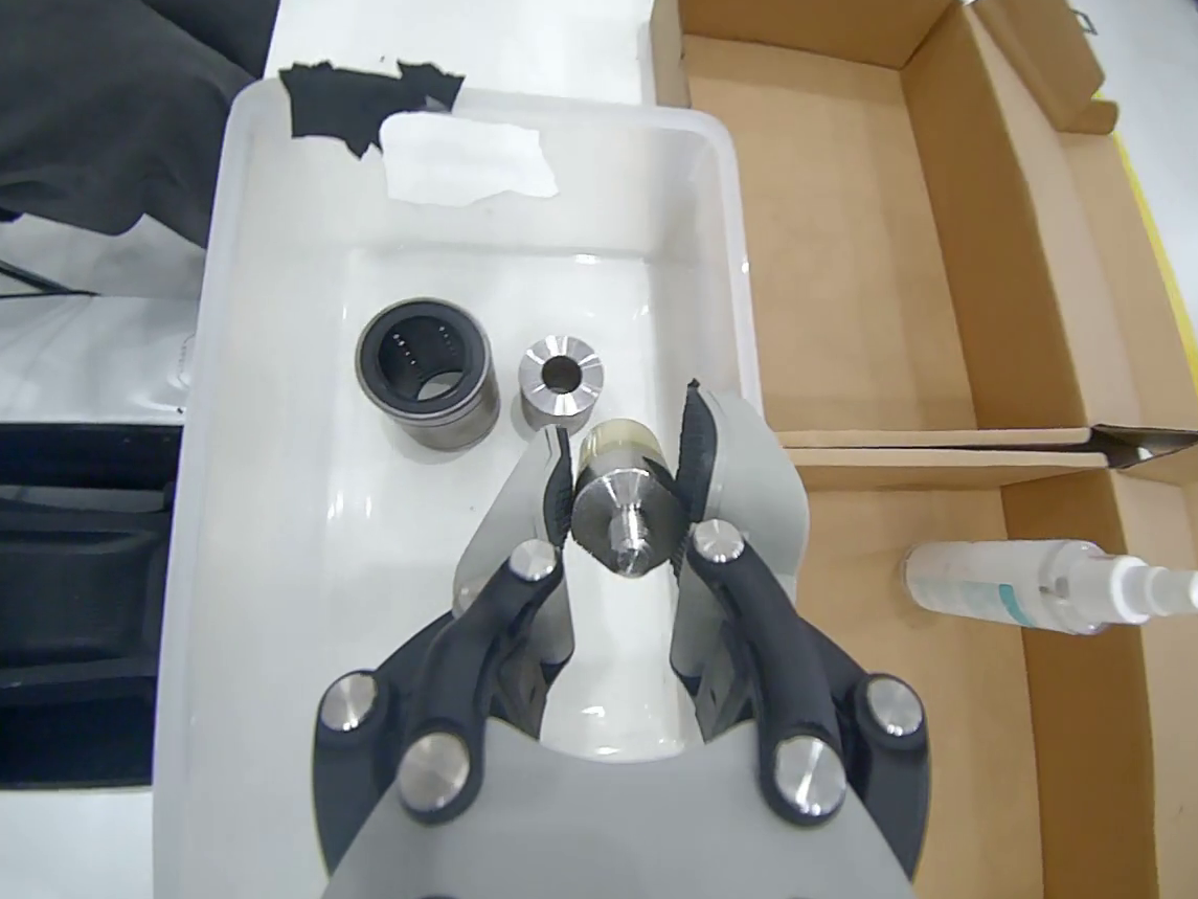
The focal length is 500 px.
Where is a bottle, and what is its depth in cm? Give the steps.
Location: (1040, 585)
Endpoints: (1058, 540), (1058, 630)
Apparent size = 630 - 540 = 90 px
Real size: about 3.8 cm
Depth = focal length * real size / apparent size = 500 * 3.8 / 90 = 21.1 cm
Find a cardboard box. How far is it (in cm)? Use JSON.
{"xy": [956, 274], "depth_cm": 33.6}
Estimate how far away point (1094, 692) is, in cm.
25.4
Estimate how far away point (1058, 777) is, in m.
0.266
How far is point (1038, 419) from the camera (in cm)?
28.2
